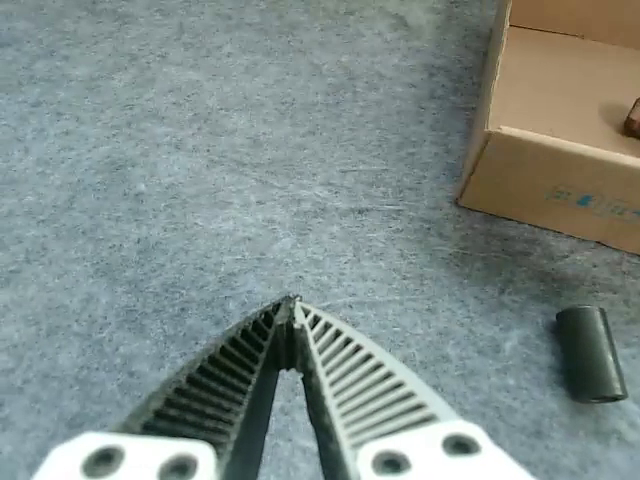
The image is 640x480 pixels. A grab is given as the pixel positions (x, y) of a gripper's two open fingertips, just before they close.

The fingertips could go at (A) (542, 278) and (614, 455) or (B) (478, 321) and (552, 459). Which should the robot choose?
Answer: A

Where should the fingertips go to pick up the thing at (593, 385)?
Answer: [[536, 358], [633, 357]]

